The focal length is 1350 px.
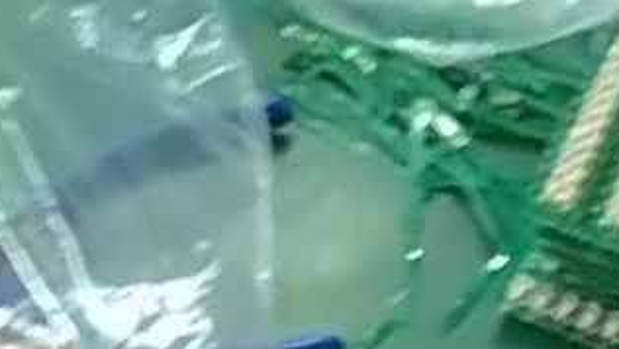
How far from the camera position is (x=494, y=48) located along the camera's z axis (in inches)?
18.29

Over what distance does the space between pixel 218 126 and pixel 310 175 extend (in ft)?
0.326

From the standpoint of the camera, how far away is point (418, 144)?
18.05 inches

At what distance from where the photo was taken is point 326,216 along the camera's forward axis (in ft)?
1.617

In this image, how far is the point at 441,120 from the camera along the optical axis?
0.462 m

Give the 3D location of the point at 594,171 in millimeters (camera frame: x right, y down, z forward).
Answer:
(80, -1, 374)

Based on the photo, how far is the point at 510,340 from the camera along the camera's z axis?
403 mm

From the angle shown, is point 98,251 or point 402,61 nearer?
point 98,251

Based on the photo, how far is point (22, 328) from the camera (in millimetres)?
354

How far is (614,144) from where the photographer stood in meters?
0.381

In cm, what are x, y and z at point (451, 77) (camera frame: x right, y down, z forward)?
(5.0, -3.4, 47.0)

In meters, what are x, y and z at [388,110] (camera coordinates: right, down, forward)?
(0.027, -0.022, 0.466)

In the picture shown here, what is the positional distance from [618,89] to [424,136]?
0.086 metres

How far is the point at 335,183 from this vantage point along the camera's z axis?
19.25 inches

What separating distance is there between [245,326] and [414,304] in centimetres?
6.1

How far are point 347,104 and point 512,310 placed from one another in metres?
0.106

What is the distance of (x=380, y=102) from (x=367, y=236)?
0.051 meters

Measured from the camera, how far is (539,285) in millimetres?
403

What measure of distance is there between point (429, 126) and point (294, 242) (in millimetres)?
72
